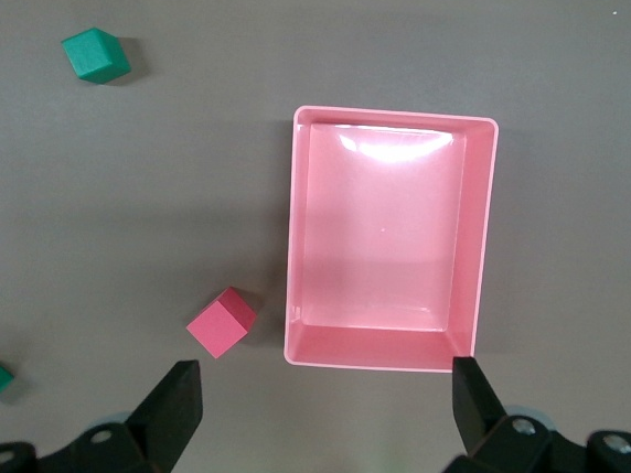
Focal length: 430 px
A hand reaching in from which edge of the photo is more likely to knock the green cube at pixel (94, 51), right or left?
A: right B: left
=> B
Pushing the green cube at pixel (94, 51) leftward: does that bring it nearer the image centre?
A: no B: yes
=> A
